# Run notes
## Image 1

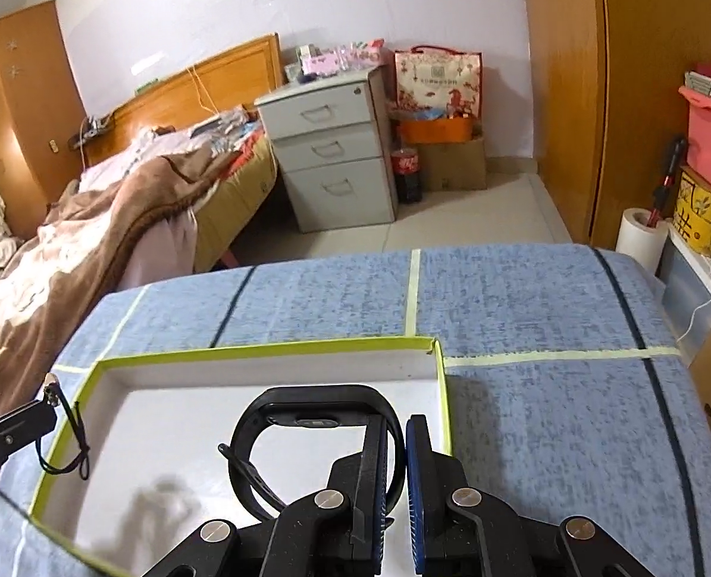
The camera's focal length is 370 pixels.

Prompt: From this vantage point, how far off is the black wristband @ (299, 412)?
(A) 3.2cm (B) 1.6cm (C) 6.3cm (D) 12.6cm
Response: D

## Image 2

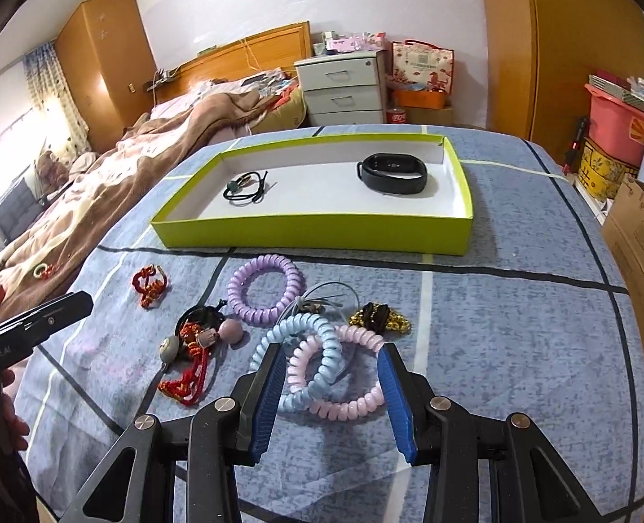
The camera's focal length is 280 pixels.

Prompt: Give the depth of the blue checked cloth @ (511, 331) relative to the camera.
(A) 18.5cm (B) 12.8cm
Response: B

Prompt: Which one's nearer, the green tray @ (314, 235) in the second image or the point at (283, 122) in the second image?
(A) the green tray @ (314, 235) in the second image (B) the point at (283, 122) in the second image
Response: A

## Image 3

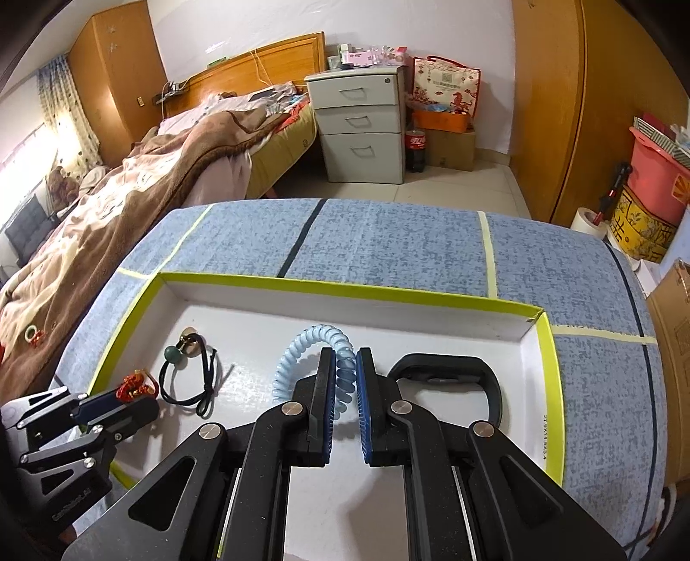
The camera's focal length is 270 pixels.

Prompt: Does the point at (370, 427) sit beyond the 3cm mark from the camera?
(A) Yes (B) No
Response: A

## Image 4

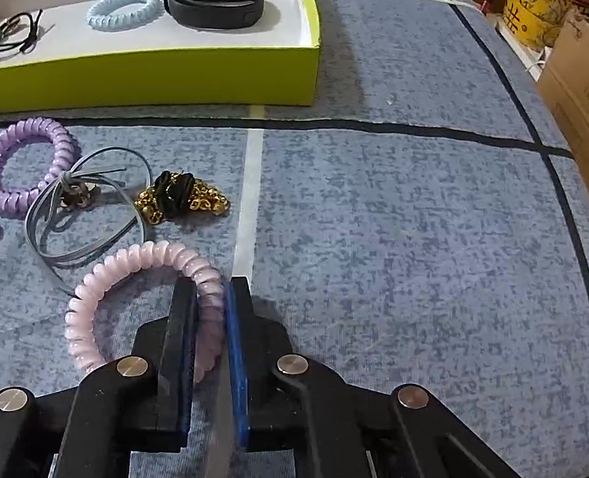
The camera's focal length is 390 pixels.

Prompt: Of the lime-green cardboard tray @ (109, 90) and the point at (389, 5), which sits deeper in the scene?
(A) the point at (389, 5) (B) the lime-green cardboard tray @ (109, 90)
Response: A

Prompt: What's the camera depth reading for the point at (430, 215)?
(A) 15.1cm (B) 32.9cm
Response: A

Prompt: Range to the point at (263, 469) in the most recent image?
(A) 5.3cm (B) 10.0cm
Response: B

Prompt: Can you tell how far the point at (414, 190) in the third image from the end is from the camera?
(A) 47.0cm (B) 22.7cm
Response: B

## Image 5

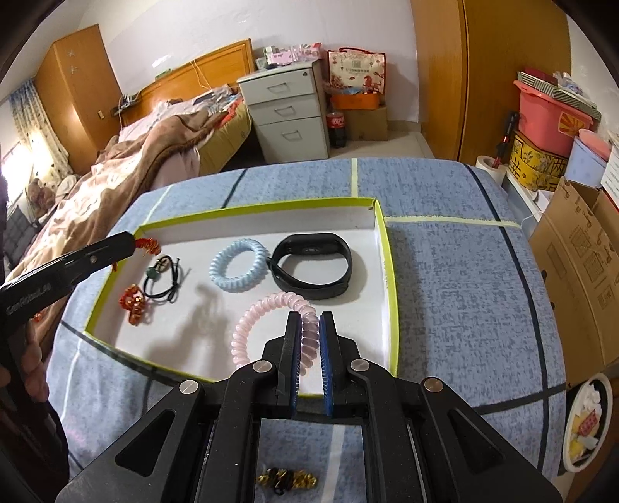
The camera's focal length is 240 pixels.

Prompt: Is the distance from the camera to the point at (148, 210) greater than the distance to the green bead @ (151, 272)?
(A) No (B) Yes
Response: B

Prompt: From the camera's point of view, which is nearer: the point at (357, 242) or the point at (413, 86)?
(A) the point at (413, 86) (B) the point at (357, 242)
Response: B

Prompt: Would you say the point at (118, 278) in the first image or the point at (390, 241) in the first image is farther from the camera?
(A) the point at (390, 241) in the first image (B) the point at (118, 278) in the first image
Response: A

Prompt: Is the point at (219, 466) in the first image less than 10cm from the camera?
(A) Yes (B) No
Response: B

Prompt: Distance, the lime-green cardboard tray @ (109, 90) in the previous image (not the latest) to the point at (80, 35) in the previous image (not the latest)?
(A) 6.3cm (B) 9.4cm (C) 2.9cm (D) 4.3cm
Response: B

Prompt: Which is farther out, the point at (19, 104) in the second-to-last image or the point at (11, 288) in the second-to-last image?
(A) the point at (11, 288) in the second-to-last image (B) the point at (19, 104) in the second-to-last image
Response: B

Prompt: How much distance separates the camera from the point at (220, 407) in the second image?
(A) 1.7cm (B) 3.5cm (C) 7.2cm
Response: C

